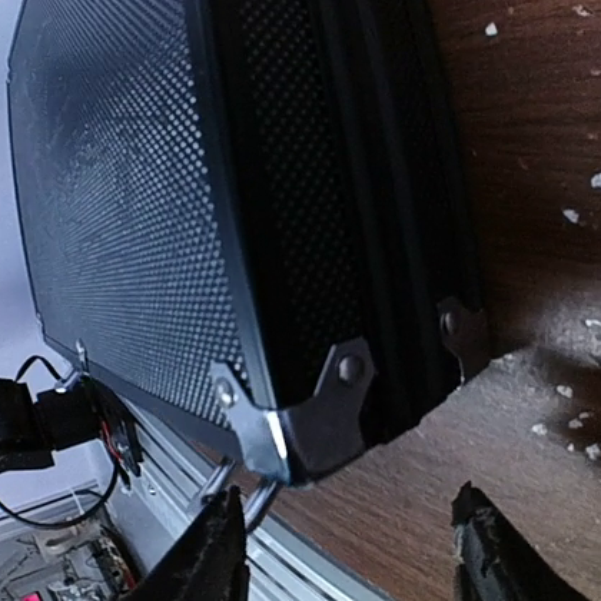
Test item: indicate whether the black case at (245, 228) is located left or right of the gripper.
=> left
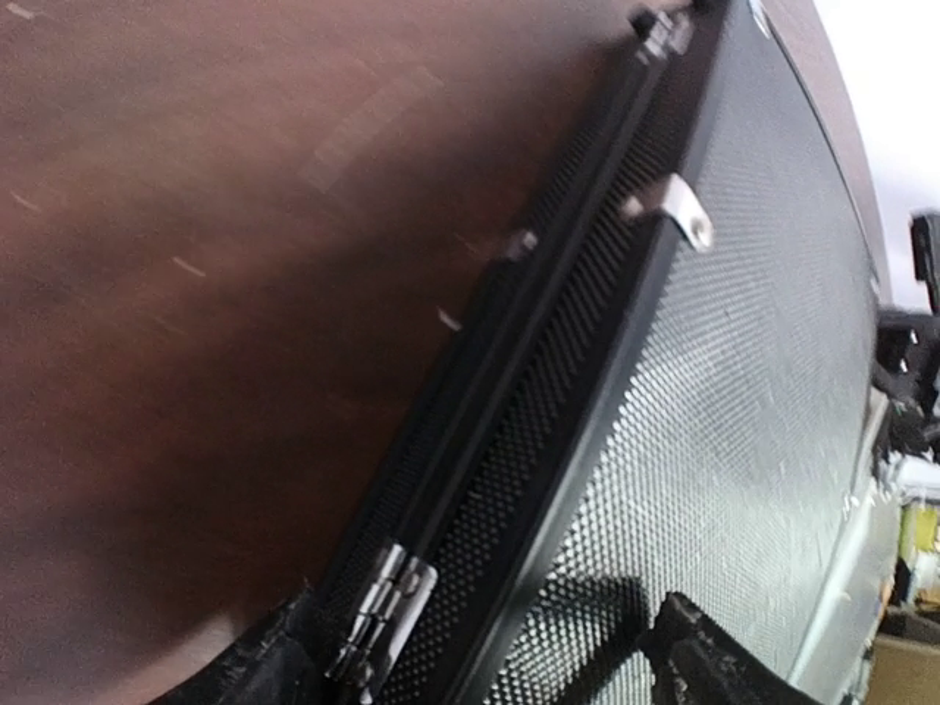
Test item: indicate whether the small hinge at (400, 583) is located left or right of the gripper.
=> left
